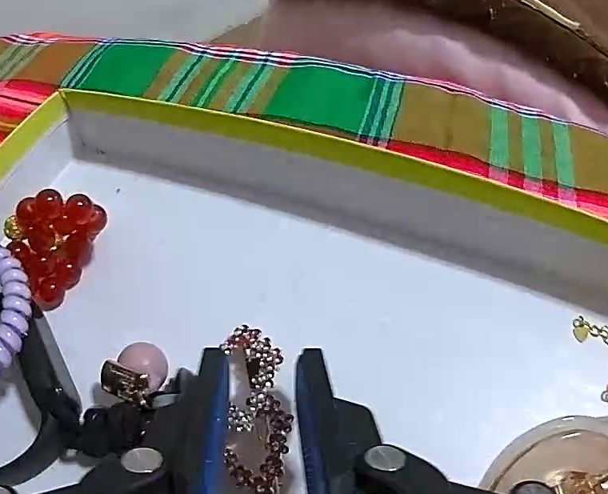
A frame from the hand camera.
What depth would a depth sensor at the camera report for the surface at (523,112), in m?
0.214
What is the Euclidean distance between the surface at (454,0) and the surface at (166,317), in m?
0.252
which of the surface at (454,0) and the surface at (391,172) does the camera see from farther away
surface at (454,0)
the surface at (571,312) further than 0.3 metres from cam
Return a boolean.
false
